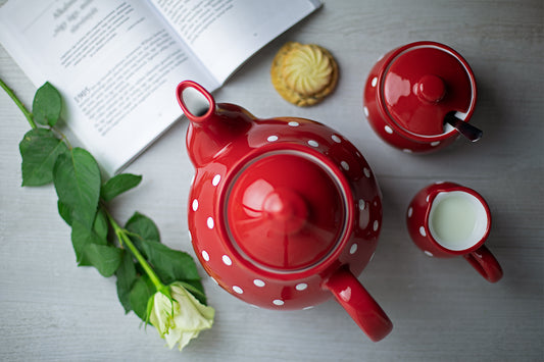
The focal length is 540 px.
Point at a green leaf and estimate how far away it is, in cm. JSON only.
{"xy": [78, 184], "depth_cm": 49.7}
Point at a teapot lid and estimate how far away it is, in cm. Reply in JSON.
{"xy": [286, 211], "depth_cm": 32.8}
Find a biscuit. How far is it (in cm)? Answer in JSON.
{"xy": [303, 73], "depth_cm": 49.7}
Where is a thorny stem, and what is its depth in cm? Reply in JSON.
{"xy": [135, 252], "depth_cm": 50.4}
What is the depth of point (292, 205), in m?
0.330
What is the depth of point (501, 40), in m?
0.524
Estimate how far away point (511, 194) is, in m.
0.520
